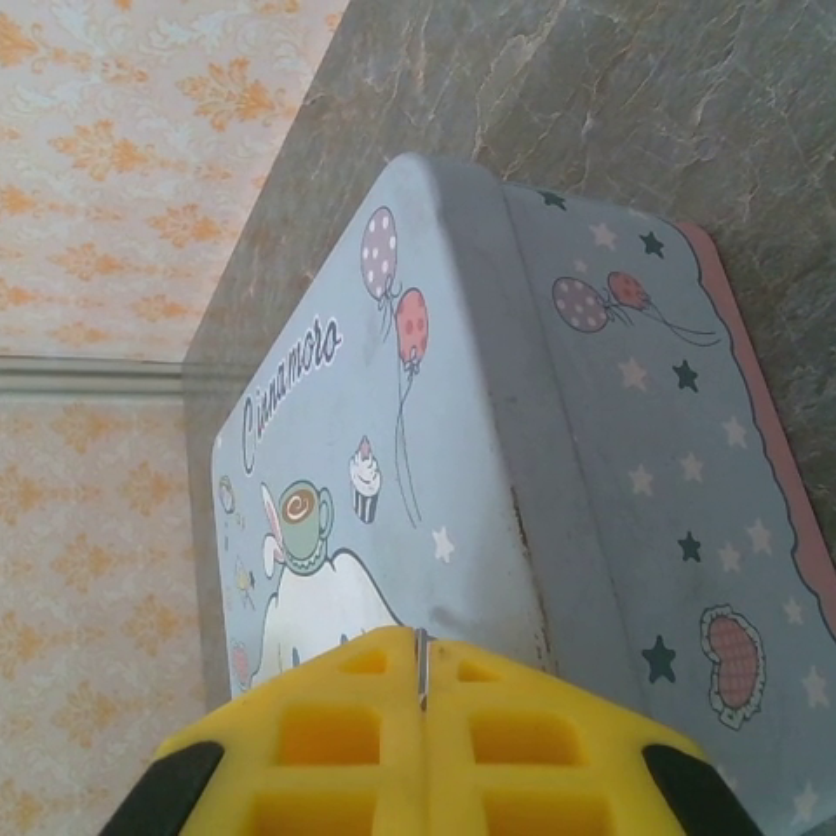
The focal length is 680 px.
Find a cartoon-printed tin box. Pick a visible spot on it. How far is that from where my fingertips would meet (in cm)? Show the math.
Where the fingertips would meet: at (434, 668), depth ≈ 9.3 cm
Cartoon-printed tin box: at (504, 439), depth ≈ 10.0 cm
Forward = object depth − fingertip depth = 10.0 − 9.3 = 0.7 cm
Right of the fingertips ≈ 1.0 cm
Down from the fingertips ≈ -3.1 cm
Total distance = √(forward² + right² + down²) = √(0.7² + 1.0² + (-3.1)²) = 3.3 cm
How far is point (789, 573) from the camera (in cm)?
12.1
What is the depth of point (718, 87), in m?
0.152
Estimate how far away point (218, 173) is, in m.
0.454
